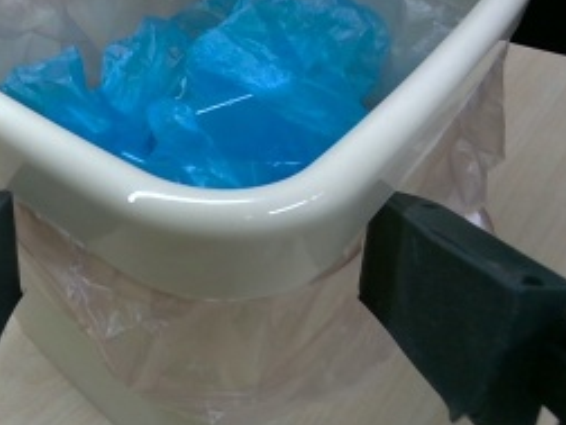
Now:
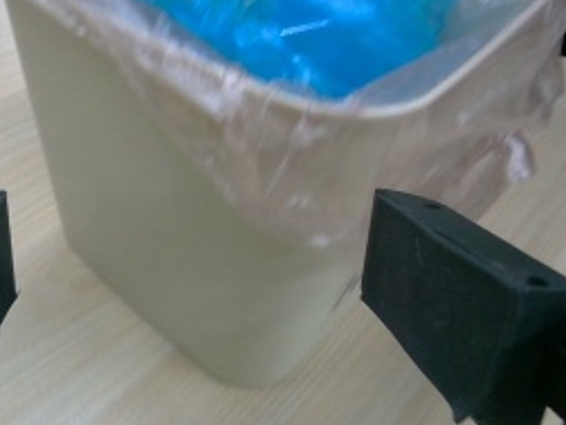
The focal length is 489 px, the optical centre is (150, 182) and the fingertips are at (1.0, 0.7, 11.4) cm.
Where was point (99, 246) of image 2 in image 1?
[51, 337]
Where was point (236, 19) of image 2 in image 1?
[156, 91]
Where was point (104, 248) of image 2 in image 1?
[56, 339]
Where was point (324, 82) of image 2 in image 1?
[242, 169]
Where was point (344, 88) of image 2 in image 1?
[266, 174]
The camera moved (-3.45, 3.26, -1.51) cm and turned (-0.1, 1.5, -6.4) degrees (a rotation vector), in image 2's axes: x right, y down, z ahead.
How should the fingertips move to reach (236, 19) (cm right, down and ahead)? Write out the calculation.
Same point in image 1: (156, 91)
Lens distortion: small
With the camera's turn undone = (156, 91) rotated by (0.1, -1.5, 6.4) degrees = (153, 91)
Shift in x = 153 - 236 = -83 px
Pixels from centre = 153 - 150 = 3 px
Depth = (focal length * move right - pixels from centre * move ahead) / shift = (489 * (-3.45) - 3 * (-1.51)) / (-83) = (-1687.05 - (-4.53)) / (-83) = -1682.52 / (-83) = 20.3 cm
Right of the camera = (x - centre x) * depth / focal length = (236 - 150) * 20.3 / 489 = 3.6 cm
Down from the camera = (y - centre y) * depth / focal length = (19 - 182) * 20.3 / 489 = -6.8 cm
Offset = (right, down, depth) - fingertips = (3.6, -6.8, 20.3) - (1.0, 0.7, 11.4) = (2.6, -7.5, 8.9) cm
Would closing now pinch that exact spot? no
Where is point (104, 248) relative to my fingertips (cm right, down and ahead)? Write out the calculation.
Same point in image 1: (56, 339)
Lens distortion: small
With the camera's turn undone = (56, 339) rotated by (0.1, -1.5, 6.4) degrees = (26, 327)
Shift in y = 327 - 248 = 79 px
Pixels from centre = 327 - 182 = 145 px
Depth = (focal length * move down - pixels from centre * move ahead) / shift = (489 * 3.26 - 145 * (-1.51)) / 79 = (1594.14 - (-218.95)) / 79 = 1813.09 / 79 = 23.0 cm
Right of the camera = (x - centre x) * depth / focal length = (104 - 150) * 23.0 / 489 = -2.2 cm
Down from the camera = (y - centre y) * depth / focal length = (248 - 182) * 23.0 / 489 = 3.1 cm
Offset = (right, down, depth) - fingertips = (-2.2, 3.1, 23.0) - (1.0, 0.7, 11.4) = (-3.2, 2.4, 11.6) cm
Would closing now pinch that exact spot? no
